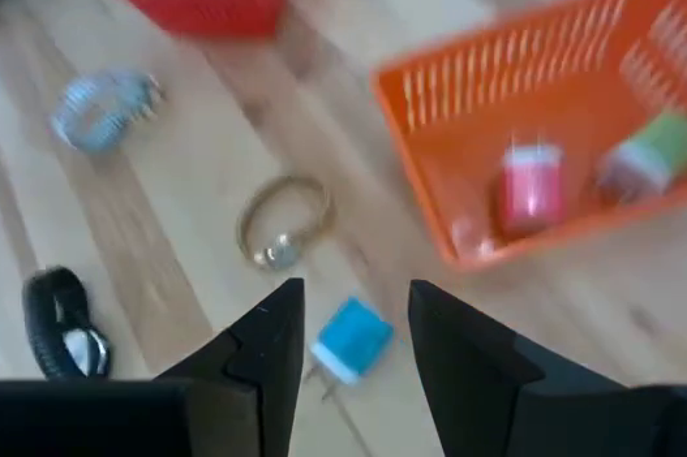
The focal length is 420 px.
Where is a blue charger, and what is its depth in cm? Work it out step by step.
Pixel: (348, 340)
Opposite edges: (329, 370), (376, 312)
Apparent size = √((376 - 329)² + (370 - 312)²) = 75 px
True size ≈ 3.5 cm
Depth = focal length × true size / apparent size = 420 × 3.5 / 75 = 19.6 cm
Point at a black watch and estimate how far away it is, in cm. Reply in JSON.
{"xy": [64, 323], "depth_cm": 25.2}
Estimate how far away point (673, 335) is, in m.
0.20
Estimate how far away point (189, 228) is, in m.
0.28
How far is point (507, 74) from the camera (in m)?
0.23
